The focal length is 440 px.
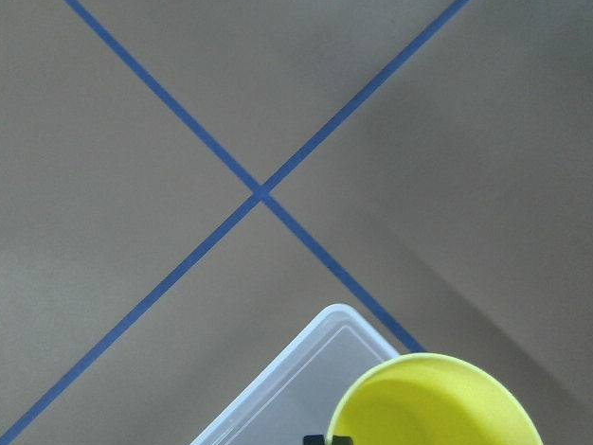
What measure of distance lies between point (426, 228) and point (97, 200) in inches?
11.70

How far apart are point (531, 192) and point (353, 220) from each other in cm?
14.4

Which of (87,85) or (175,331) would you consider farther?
(87,85)

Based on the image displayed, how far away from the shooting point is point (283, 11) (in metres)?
0.415

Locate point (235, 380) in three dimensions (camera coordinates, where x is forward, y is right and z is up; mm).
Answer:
(363, -50, -130)

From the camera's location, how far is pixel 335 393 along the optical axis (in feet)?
1.146

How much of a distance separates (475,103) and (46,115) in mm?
401

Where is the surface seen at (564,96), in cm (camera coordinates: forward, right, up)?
(36.5, 22.2, 10.5)

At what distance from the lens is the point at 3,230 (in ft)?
1.371

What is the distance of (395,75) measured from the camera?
0.389 meters

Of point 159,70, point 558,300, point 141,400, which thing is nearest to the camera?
point 558,300

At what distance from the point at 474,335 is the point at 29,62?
1.610 feet

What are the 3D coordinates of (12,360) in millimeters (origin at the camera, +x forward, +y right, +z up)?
(394, -255, -124)

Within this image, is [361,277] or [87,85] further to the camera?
[87,85]

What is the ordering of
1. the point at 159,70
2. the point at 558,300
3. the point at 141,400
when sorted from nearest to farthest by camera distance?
the point at 558,300
the point at 141,400
the point at 159,70

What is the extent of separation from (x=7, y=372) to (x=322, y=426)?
0.936ft

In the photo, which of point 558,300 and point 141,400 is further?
point 141,400

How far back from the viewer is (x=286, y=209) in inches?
15.05

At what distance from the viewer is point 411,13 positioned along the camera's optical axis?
397 mm

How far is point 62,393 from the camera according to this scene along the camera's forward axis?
0.383m

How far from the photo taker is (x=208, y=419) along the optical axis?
0.361 metres

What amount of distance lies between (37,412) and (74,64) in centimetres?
32.8

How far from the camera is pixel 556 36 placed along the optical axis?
1.228 ft
